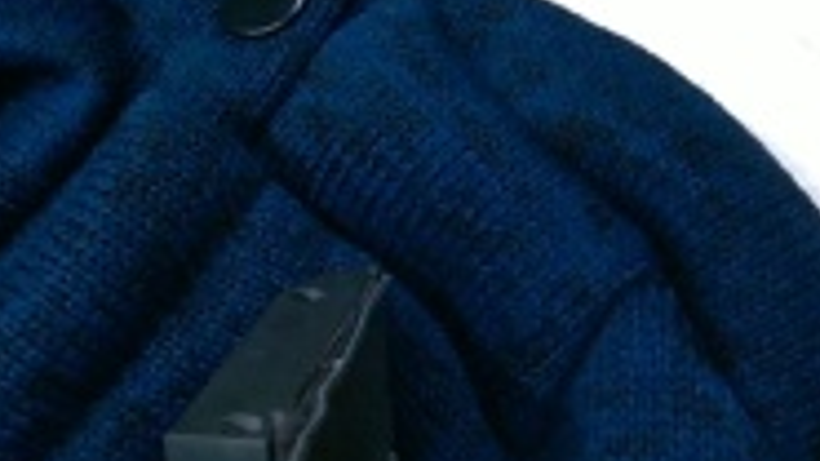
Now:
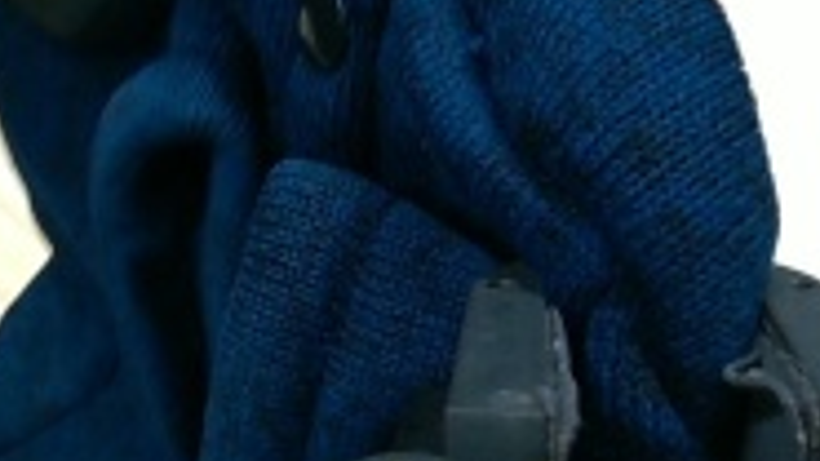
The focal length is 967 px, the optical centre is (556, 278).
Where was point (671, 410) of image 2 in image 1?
moved
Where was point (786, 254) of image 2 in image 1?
out of view
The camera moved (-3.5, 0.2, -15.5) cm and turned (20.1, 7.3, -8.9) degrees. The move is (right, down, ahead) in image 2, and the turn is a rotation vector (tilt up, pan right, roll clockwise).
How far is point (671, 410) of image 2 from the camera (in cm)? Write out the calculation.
Match in image 1: it moved, so can't triangulate
Depth by eye ≈ 9.1 cm
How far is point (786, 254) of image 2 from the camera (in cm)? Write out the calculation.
Match in image 1: out of view, so can't triangulate
Depth by eye ≈ 31.4 cm
